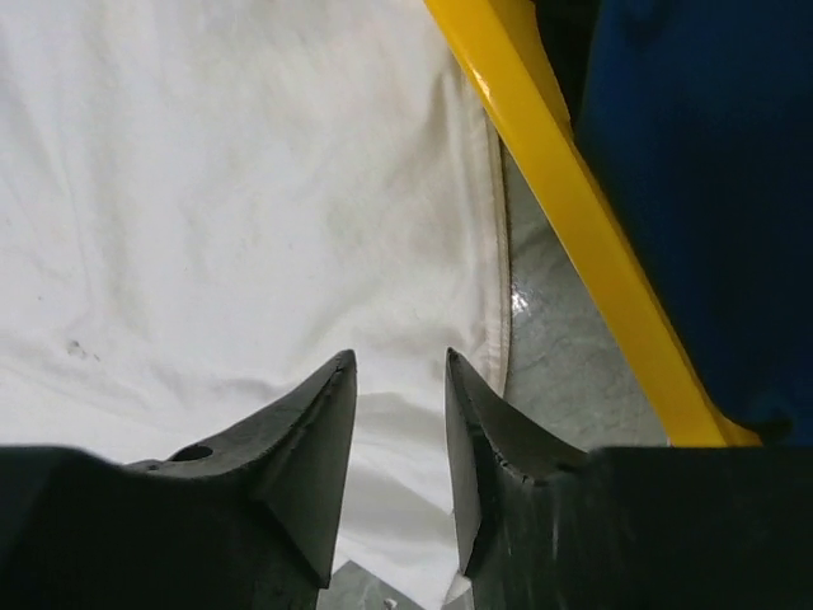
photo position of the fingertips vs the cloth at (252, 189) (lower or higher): Lower
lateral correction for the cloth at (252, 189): Left
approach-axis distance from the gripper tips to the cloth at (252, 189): 8.8 cm
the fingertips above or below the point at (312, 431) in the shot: Above
